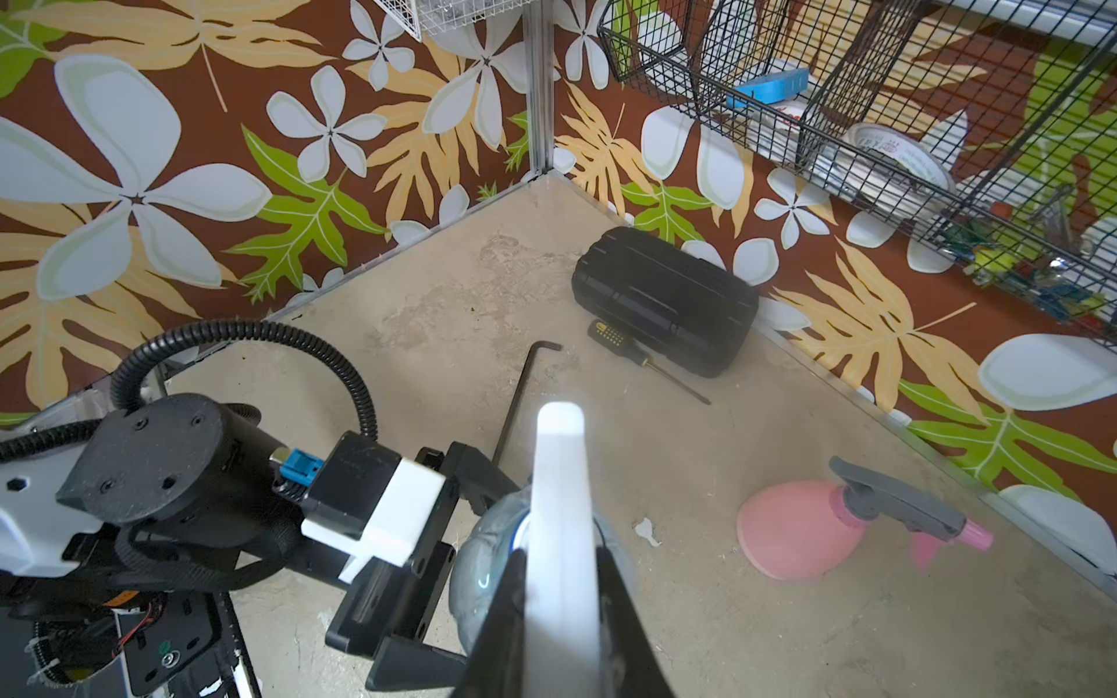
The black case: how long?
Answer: 0.242 m
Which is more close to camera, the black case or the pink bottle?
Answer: the pink bottle
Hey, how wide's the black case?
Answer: 0.141 m
